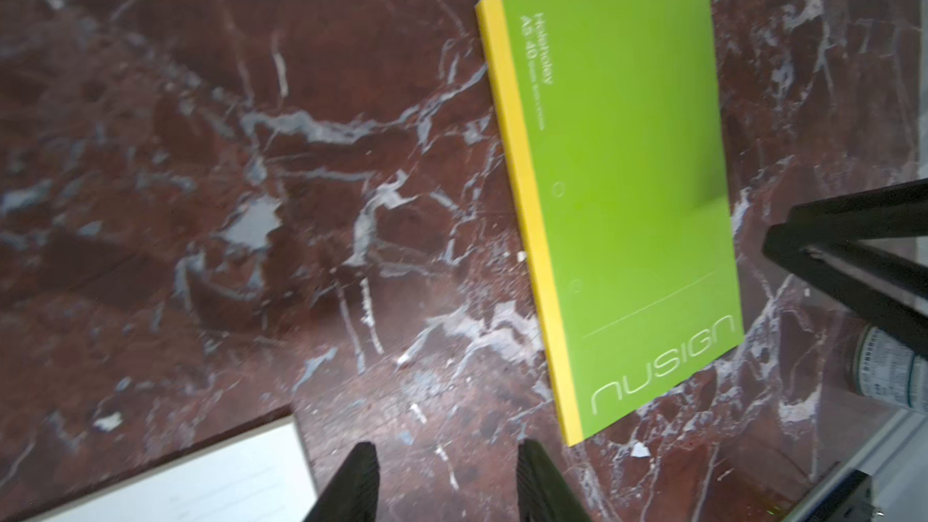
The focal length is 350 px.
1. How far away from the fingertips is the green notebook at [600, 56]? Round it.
roughly 19 cm
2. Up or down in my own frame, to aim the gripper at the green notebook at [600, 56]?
up
